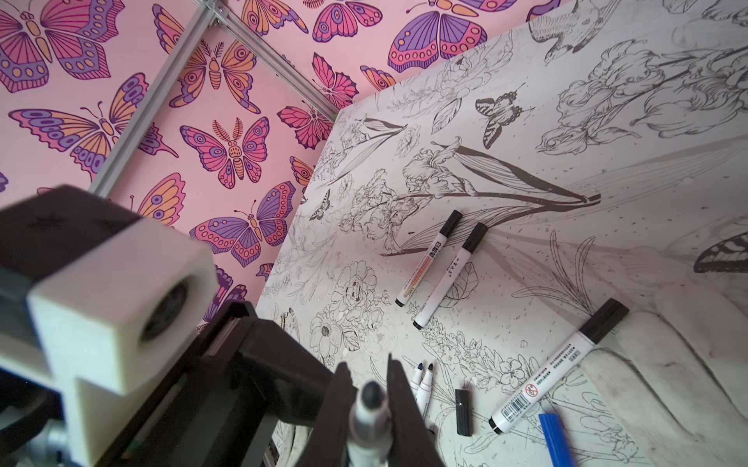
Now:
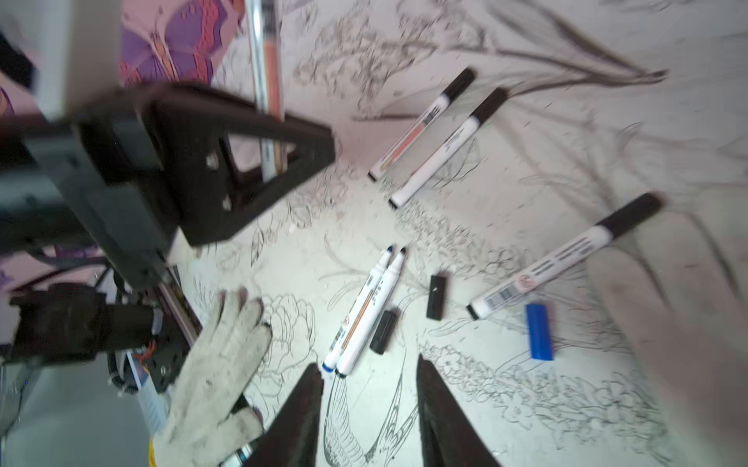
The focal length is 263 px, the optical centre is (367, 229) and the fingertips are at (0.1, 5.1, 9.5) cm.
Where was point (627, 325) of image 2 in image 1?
[635, 431]
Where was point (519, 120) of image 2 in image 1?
[501, 244]
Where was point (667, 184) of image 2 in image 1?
[630, 287]
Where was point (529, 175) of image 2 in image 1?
[519, 289]
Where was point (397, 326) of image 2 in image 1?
[437, 444]
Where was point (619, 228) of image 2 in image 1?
[597, 333]
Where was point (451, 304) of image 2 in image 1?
[479, 418]
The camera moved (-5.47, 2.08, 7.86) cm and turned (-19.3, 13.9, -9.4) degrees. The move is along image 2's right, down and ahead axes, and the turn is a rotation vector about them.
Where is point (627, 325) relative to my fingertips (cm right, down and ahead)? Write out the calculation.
In image 1: (635, 431)
Lens distortion: small
With the camera's turn undone = (635, 431) rotated by (19.3, -13.9, 9.4) degrees = (481, 320)
Shift in x = 481 - 627 = -146 px
Pixels from centre = 481 - 367 = 114 px
Depth = (focal length * move right - pixels from centre * move ahead) / shift = (263 * (-5.47) - 114 * 7.86) / (-146) = (-1438.61 - 896.04) / (-146) = -2334.65 / (-146) = 16.0 cm
Right of the camera: about 15.9 cm
Down from the camera: about 5.5 cm
From the fingertips = (right, down, depth) - fingertips = (15.9, 5.5, 16.0) - (0.1, 5.1, 9.5) = (15.8, 0.4, 6.5) cm
Between the fingers? no
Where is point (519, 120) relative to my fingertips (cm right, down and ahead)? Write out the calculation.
In image 1: (501, 244)
Lens distortion: small
With the camera's turn undone = (501, 244) rotated by (19.3, -13.9, 9.4) degrees = (433, 172)
Shift in x = 433 - 519 = -86 px
Pixels from centre = 433 - 367 = 66 px
Depth = (focal length * move right - pixels from centre * move ahead) / shift = (263 * (-5.47) - 66 * 7.86) / (-86) = (-1438.61 - 518.76) / (-86) = -1957.37 / (-86) = 22.8 cm
Right of the camera: about 13.2 cm
Down from the camera: about -8.8 cm
From the fingertips = (right, down, depth) - fingertips = (13.2, -8.8, 22.8) - (0.1, 5.1, 9.5) = (13.1, -13.9, 13.3) cm
Between the fingers? no
